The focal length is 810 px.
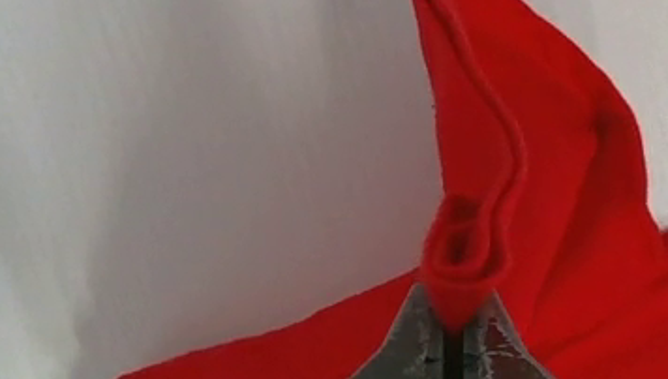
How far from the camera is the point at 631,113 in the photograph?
0.790 feet

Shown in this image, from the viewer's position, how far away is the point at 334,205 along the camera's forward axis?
0.267 m

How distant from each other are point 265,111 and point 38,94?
7.4cm

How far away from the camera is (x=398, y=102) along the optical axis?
258 mm

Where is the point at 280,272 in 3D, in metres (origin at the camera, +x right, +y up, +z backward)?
(-0.016, -0.028, -0.273)

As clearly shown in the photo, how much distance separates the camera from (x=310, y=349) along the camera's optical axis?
0.269 meters

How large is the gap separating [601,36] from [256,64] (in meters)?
0.110

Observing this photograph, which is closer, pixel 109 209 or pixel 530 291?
pixel 530 291

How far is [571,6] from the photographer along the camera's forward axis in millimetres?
244

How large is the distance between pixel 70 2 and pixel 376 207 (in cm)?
11.7

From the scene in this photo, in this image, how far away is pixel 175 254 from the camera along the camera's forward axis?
0.279 m

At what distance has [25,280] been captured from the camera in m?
0.290

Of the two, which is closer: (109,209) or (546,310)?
(546,310)

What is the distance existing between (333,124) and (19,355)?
5.31 inches

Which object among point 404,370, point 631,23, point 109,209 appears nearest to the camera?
point 404,370

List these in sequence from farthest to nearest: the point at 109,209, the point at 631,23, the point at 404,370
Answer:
the point at 109,209 > the point at 631,23 > the point at 404,370

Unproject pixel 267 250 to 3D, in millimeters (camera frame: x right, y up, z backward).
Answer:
(-21, -20, -273)

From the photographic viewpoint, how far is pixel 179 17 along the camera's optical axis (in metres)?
0.268

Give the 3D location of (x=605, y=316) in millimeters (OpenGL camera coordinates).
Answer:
(88, -41, -251)

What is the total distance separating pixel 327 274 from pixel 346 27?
3.17 inches

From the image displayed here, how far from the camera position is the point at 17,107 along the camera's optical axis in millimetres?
282

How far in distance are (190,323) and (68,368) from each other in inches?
1.82
